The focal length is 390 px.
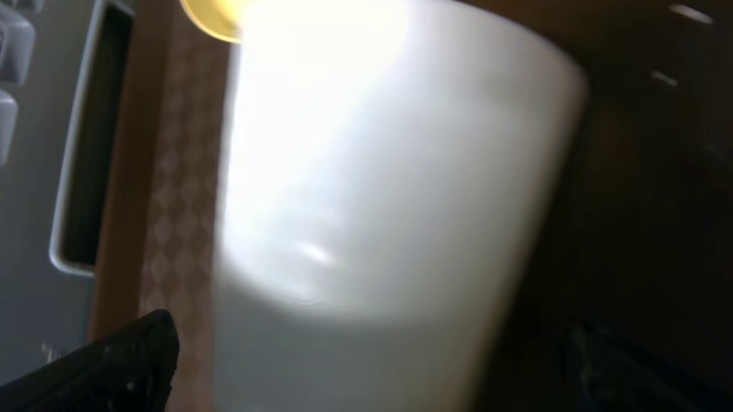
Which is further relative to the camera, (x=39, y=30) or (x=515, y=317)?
(x=39, y=30)

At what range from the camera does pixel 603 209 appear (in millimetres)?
102

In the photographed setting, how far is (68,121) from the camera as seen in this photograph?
189 millimetres

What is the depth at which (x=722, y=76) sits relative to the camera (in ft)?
0.313

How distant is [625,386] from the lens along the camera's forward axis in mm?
71

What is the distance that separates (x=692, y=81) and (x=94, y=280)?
0.234m

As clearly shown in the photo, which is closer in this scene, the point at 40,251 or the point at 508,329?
the point at 508,329

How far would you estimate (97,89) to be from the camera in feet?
0.652

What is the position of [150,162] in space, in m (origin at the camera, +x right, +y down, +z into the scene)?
(-0.114, -0.023, 0.204)

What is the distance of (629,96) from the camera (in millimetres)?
104

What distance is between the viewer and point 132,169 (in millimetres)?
199

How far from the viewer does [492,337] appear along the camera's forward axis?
110 millimetres

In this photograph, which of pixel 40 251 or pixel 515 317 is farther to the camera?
pixel 40 251

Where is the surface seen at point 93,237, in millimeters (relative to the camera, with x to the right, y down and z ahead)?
(-130, 15, 184)

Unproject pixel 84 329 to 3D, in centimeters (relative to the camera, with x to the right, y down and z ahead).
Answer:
(-12.6, 5.6, 17.4)

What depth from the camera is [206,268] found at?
0.171 metres

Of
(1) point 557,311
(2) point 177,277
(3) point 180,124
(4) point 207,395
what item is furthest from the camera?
(3) point 180,124

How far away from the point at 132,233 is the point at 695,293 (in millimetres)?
217

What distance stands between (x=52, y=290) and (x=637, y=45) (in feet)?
0.768

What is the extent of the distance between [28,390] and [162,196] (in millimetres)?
145

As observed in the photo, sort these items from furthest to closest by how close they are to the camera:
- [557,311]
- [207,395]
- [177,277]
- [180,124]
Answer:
[180,124] > [177,277] > [207,395] > [557,311]

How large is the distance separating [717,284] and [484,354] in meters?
0.057
